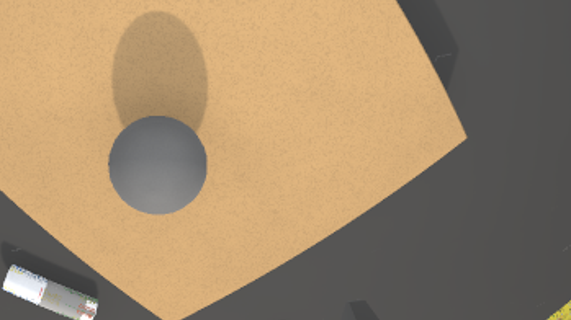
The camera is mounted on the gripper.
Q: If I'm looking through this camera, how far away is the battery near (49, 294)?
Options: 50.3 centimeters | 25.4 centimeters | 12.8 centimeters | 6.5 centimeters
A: 25.4 centimeters
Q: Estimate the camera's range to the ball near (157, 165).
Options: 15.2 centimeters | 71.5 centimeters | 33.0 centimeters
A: 15.2 centimeters
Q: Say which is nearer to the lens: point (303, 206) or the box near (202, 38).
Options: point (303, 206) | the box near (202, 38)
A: the box near (202, 38)
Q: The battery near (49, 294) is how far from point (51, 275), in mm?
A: 17 millimeters
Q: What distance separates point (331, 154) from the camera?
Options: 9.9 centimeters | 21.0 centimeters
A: 21.0 centimeters
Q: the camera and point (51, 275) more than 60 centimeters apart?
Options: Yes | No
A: No
